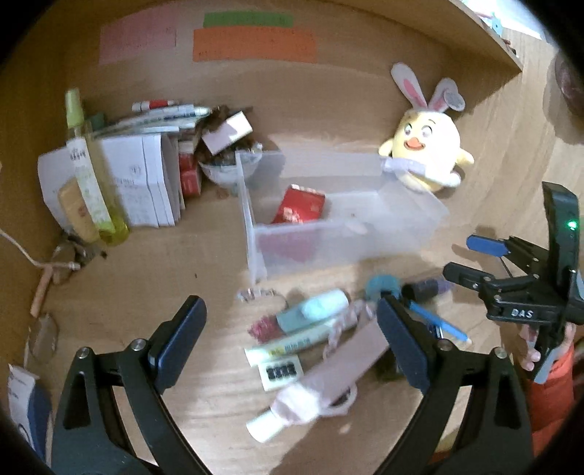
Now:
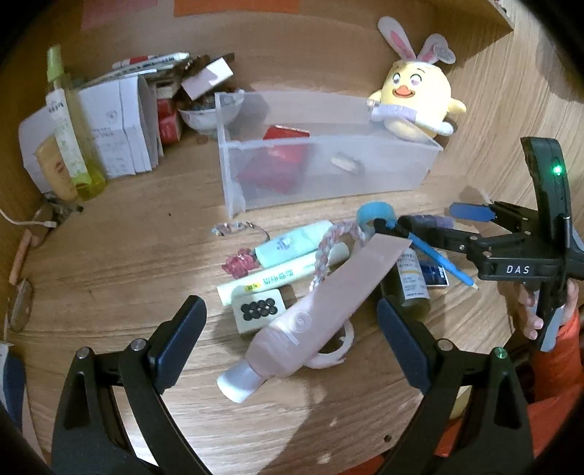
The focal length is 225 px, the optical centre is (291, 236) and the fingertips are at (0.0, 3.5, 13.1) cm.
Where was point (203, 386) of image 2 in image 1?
[231, 428]
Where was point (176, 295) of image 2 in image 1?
[207, 354]
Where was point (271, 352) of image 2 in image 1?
[292, 407]
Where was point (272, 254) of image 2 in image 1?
[291, 322]
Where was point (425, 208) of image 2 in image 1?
[430, 267]
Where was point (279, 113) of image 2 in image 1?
[295, 168]
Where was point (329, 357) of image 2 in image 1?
[337, 409]
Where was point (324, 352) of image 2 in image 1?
[333, 405]
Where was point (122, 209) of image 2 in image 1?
[147, 262]
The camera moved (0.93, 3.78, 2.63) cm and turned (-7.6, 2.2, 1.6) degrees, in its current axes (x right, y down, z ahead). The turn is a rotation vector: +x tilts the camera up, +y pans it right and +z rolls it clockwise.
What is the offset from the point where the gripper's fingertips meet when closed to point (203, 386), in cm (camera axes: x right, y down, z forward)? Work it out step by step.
Same point in image 1: (231, 428)
Lens distortion: too large to triangulate
Estimated depth ≈ 11.4 cm
Right of the camera ≈ -5.8 cm
Down from the camera ≈ 9.7 cm
From the fingertips = (right, down, depth) − fingertips = (-5.8, 9.7, 11.4) − (0.0, 3.5, 13.1) = (-5.8, 6.2, -1.7) cm
Between the fingers? no
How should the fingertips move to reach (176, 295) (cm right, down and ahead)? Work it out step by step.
Same point in image 1: (207, 354)
Lens distortion: large, but it mostly cancels out here
Without the rotation = (207, 354) rotated by (7.6, -2.2, -1.6) degrees = (205, 322)
Shift in x = 205 − 176 = 29 px
Pixels from centre = 205 − 291 = -86 px
Depth = (focal length × move right − pixels from centre × move ahead) ÷ shift = (225 × 0.93 − (-86) × 2.63) ÷ 29 = (209.25 − (-226.18)) ÷ 29 = 435.43 ÷ 29 = 15.0 cm
Right of the camera ≈ -8.7 cm
Down from the camera ≈ 4.5 cm
From the fingertips = (right, down, depth) − fingertips = (-8.7, 4.5, 15.0) − (0.0, 3.5, 13.1) = (-8.7, 1.0, 1.9) cm
Between the fingers? no
